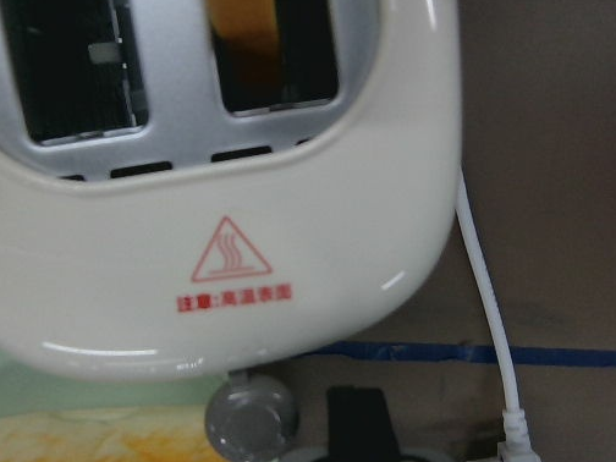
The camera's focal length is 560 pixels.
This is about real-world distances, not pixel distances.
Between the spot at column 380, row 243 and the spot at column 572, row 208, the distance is 8.2 in.
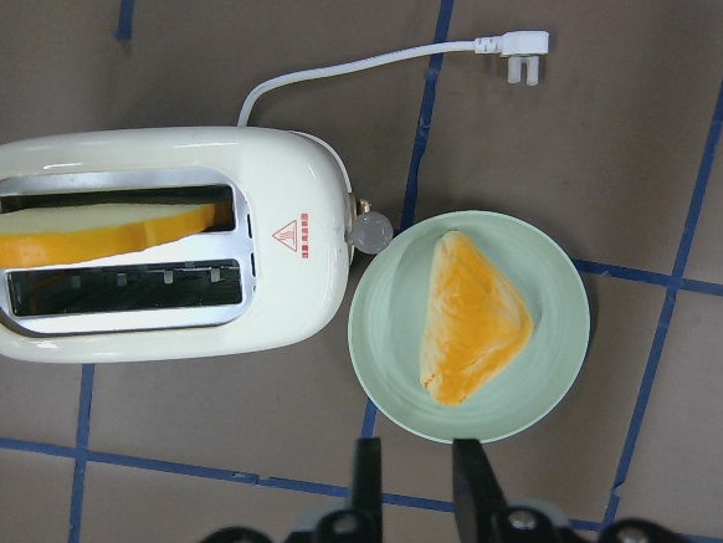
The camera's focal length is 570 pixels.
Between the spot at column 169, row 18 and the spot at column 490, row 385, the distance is 15.6 in.
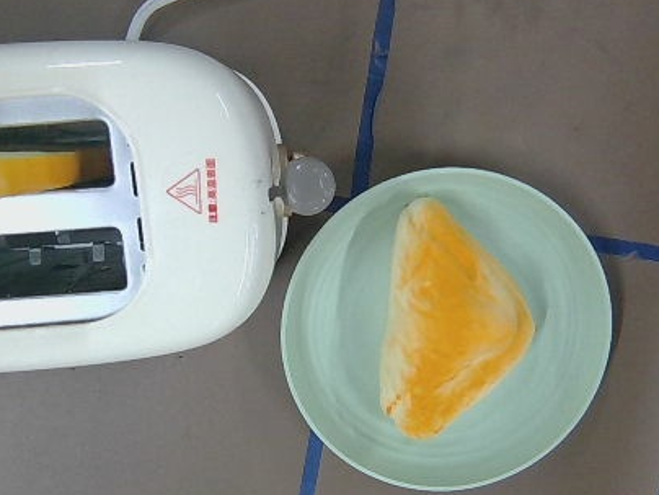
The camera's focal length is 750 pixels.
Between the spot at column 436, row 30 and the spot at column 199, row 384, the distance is 10.3 in.
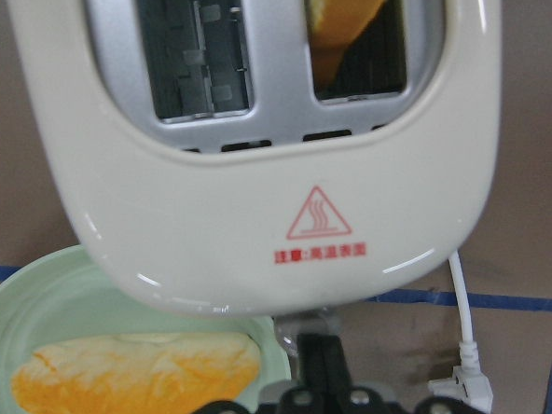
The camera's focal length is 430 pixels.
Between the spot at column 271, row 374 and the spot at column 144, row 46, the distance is 9.1 in.
